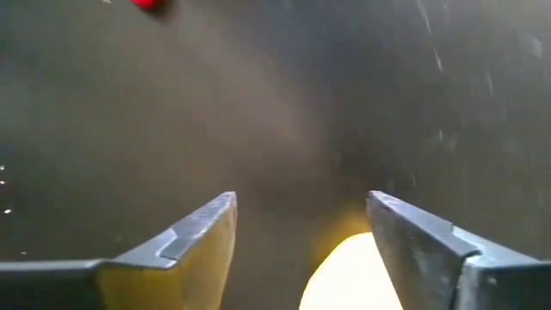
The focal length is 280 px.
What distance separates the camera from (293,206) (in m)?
0.17

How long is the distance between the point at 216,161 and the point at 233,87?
4.8 cm

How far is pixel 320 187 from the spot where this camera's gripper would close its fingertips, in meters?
0.06

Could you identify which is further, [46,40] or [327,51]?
[46,40]

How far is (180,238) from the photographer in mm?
68

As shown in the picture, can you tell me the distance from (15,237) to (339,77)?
25.8cm

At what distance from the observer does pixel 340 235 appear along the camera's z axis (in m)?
0.16

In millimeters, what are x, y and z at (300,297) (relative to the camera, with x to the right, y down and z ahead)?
(12, 84, 165)

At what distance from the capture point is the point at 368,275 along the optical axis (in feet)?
0.42

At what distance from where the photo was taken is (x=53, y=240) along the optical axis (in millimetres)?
200

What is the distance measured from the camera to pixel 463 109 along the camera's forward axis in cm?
15.1

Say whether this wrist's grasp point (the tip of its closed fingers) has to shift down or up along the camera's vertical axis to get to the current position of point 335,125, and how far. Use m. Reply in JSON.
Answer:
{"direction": "up", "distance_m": 0.037}

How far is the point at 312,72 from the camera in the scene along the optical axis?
6.57 inches

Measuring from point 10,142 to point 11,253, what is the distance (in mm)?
83

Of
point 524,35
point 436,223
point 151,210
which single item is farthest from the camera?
point 151,210

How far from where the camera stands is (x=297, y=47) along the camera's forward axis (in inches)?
6.65

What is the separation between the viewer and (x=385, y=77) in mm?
159

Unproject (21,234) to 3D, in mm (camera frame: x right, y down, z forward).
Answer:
(-192, 58, 205)

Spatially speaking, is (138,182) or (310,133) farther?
(138,182)

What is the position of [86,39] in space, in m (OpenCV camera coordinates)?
(-0.139, -0.084, 0.198)

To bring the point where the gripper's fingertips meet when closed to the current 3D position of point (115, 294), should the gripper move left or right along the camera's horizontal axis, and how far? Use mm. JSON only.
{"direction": "left", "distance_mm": 33}

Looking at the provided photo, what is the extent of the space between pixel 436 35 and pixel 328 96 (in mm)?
67

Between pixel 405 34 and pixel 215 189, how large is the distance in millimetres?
145

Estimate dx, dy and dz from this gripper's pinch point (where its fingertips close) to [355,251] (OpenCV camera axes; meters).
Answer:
(0.028, 0.031, 0.036)

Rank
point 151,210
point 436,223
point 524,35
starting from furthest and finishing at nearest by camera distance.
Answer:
1. point 151,210
2. point 524,35
3. point 436,223

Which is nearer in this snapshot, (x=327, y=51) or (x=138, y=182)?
(x=327, y=51)

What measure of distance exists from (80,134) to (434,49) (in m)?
0.24
